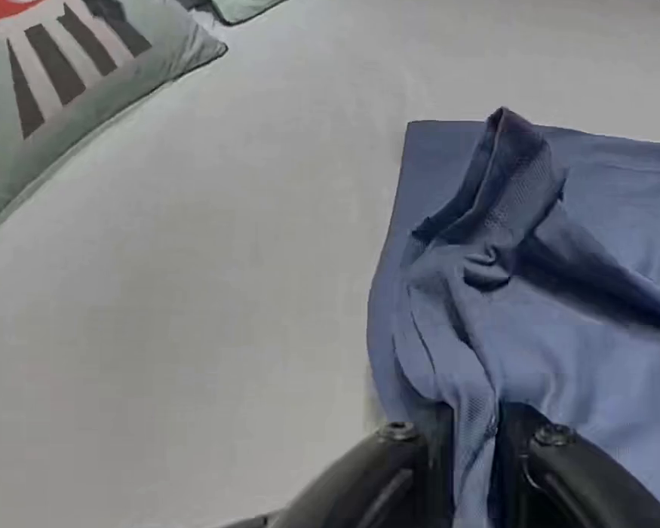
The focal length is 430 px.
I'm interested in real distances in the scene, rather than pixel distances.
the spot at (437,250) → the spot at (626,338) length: 11.1 centimetres.
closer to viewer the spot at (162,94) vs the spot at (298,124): The spot at (298,124).
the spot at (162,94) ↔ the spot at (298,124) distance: 21.7 centimetres.
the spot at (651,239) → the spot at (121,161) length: 43.8 centimetres.
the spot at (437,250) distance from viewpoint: 22.9 centimetres.
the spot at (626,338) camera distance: 17.3 centimetres.
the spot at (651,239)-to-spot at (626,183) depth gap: 4.7 centimetres.
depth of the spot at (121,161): 38.3 centimetres.
